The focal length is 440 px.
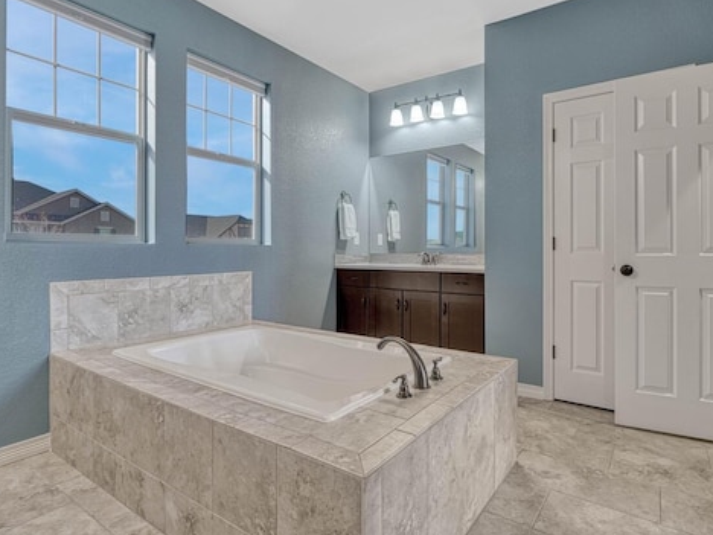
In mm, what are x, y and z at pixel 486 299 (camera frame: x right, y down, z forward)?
(949, 230, 3124)

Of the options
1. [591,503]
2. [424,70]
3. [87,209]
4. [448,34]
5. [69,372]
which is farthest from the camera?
[424,70]

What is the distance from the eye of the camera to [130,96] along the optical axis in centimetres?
270

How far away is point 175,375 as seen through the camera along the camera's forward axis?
73.9 inches

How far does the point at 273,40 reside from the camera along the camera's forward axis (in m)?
3.43

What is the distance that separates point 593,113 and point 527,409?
6.24ft

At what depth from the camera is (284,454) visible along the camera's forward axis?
122cm

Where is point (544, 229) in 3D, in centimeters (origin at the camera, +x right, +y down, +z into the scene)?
(125, -25, 282)

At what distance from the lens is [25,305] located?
223cm

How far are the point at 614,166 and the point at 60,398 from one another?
321 centimetres

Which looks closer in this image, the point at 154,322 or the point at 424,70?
the point at 154,322

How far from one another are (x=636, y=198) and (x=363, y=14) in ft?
7.03

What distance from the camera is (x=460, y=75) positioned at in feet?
12.4

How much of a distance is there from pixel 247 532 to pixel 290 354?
1.33 meters

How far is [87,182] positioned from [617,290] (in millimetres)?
3068

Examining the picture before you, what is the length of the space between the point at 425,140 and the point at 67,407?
10.7ft

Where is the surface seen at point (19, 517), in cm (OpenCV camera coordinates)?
(-127, 95, 177)

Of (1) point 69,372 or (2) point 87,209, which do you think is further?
(2) point 87,209

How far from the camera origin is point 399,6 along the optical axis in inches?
114

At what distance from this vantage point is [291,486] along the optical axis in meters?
1.20

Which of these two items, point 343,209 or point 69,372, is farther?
point 343,209

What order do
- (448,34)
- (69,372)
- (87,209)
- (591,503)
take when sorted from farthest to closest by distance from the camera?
(448,34), (87,209), (69,372), (591,503)

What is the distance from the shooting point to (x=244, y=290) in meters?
3.28
